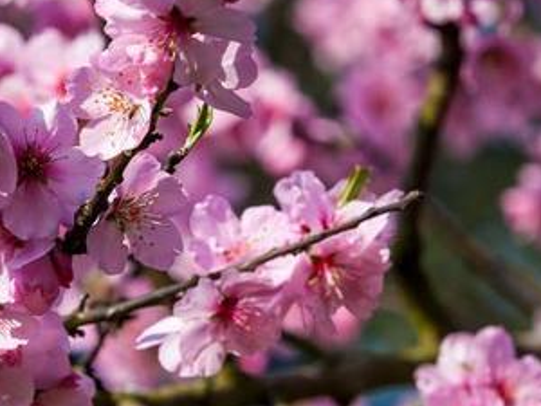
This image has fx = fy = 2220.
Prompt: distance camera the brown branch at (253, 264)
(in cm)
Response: 60.2 centimeters.

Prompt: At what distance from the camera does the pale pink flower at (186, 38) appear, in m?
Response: 0.580 meters.

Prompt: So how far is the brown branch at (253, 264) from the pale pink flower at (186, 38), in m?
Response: 0.067 meters.

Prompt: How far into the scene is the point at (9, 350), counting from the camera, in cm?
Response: 59.2 centimeters.

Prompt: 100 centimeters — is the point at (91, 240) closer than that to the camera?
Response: Yes.

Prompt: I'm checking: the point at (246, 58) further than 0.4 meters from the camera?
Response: Yes.

